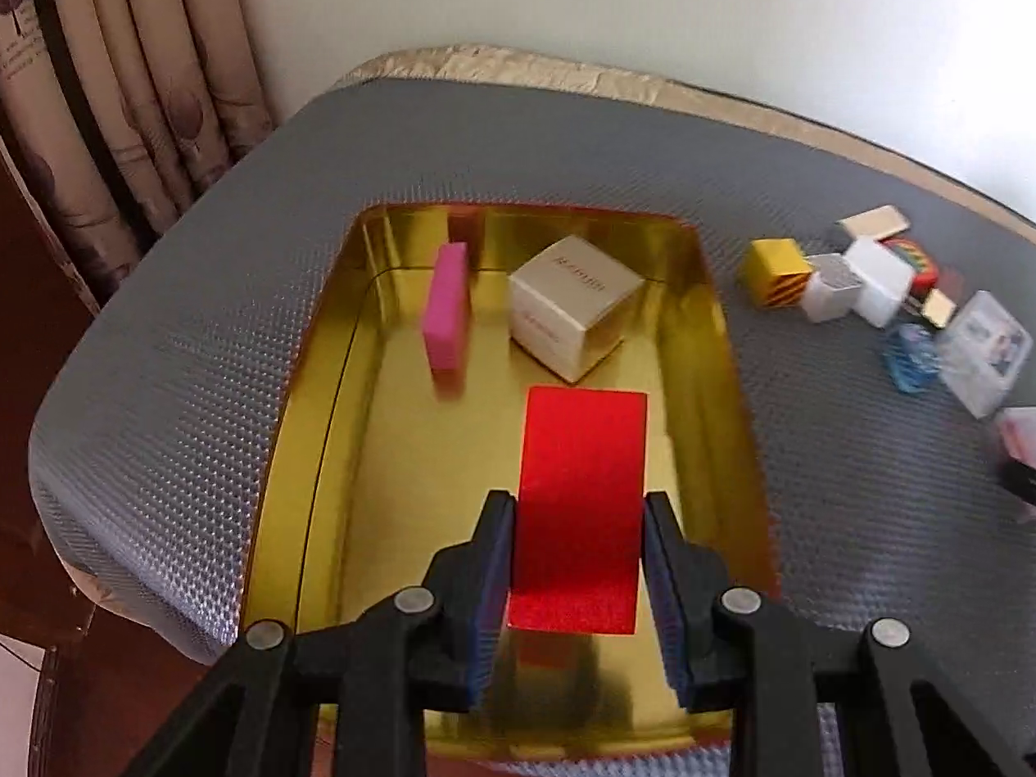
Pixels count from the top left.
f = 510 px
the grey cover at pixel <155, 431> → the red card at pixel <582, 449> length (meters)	0.255
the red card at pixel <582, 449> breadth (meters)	0.028
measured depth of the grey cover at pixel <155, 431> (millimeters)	208
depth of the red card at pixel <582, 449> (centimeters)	11.3
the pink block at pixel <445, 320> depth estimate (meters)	0.218
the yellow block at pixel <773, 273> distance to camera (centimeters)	26.3
